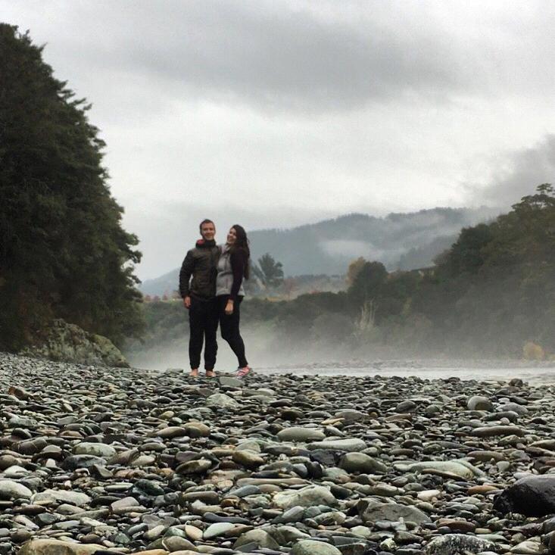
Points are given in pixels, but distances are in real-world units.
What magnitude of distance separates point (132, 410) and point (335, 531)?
5.03m

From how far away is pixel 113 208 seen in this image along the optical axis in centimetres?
4356

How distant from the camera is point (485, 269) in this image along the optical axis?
221 ft

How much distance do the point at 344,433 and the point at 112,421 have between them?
241cm

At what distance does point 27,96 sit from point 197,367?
2232 centimetres

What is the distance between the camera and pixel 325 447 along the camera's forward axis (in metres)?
6.33

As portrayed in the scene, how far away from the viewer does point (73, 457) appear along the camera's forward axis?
19.3 ft

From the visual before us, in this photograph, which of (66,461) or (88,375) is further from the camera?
(88,375)

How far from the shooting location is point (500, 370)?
40062 millimetres

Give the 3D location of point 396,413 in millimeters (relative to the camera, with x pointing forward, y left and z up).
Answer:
(9016, -1386, -1580)

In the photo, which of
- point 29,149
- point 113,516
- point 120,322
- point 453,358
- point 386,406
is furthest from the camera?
point 453,358

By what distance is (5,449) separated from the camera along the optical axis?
6.43 m

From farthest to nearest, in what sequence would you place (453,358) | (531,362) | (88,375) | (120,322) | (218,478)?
(453,358) > (531,362) > (120,322) > (88,375) > (218,478)

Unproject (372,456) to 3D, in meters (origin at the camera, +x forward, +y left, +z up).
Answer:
(6.16, -0.75, -1.42)

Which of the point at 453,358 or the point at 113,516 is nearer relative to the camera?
the point at 113,516

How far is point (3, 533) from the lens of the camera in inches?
162

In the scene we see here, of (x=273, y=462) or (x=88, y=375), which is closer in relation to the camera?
(x=273, y=462)

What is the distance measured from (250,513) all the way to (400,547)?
1.01 meters

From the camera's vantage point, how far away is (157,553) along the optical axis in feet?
12.2

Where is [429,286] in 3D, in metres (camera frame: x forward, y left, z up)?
(78.69, -15.49, -0.92)

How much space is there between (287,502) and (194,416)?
141 inches

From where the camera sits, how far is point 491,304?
67.0 m

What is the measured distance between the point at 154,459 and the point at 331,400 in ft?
15.8
